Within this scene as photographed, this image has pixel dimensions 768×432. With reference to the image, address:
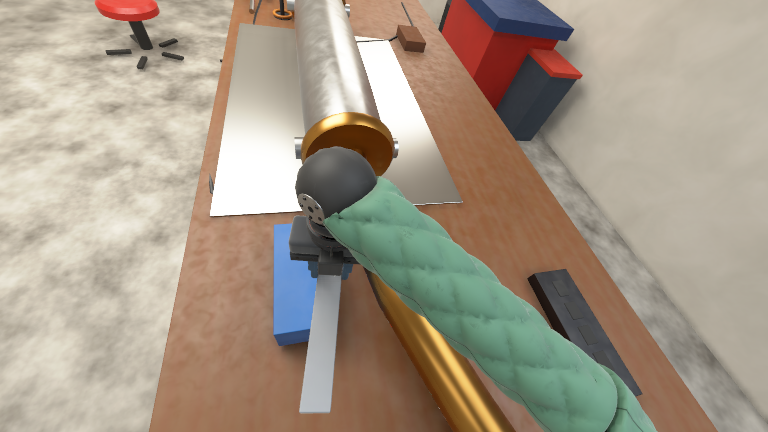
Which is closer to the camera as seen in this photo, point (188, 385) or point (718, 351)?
point (188, 385)

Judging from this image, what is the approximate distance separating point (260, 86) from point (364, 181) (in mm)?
1222

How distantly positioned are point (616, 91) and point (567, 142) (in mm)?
572

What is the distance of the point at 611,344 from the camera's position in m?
0.804

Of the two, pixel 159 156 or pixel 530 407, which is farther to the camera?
pixel 159 156

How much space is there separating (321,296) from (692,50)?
2.935 metres

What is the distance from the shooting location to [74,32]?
264.3 cm

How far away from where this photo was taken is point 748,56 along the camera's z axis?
5.548 feet

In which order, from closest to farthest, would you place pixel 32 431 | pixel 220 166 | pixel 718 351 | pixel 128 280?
pixel 220 166 → pixel 32 431 → pixel 128 280 → pixel 718 351

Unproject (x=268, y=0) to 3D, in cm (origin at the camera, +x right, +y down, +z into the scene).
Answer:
(-73.5, -137.0, 179.6)

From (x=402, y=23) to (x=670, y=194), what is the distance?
2.326 meters

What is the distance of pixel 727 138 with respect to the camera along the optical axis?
70.66 inches

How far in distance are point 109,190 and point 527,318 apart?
2.417m

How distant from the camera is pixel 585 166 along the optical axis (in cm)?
269.8

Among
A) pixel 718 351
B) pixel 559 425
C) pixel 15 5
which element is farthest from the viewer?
pixel 15 5

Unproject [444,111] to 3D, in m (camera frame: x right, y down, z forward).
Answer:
(0.306, -0.529, 1.428)

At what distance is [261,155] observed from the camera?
1.011 metres

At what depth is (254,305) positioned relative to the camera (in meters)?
0.721

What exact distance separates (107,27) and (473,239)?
4.036 meters

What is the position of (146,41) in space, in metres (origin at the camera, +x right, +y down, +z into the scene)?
(-2.149, -1.579, 2.555)

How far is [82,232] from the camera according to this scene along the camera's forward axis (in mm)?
1601

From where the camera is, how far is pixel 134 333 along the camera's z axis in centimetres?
137.1

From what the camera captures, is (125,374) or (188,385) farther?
(125,374)
